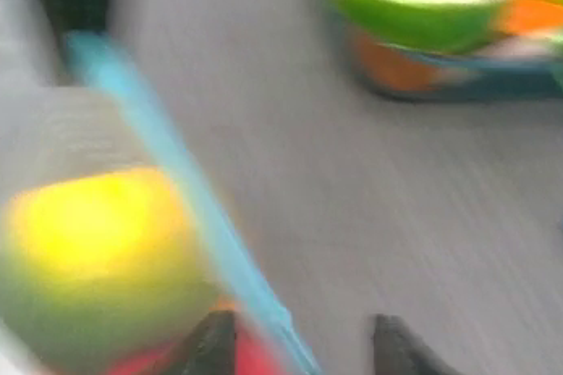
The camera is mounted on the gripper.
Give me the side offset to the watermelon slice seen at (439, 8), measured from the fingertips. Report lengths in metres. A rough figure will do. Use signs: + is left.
-0.08
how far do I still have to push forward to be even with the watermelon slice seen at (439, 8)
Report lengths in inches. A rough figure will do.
11
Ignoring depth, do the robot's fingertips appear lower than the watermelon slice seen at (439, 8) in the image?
yes
